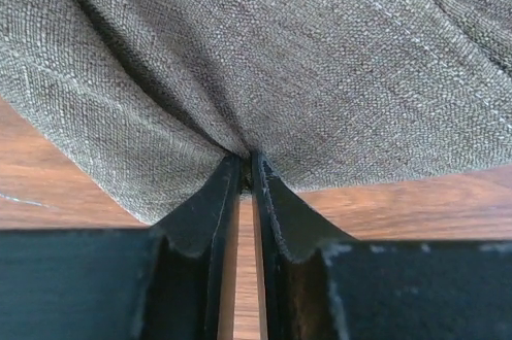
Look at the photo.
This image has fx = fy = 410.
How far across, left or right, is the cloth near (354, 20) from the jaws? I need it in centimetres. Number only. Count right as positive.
+3.0
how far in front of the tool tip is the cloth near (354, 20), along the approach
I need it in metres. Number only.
0.007
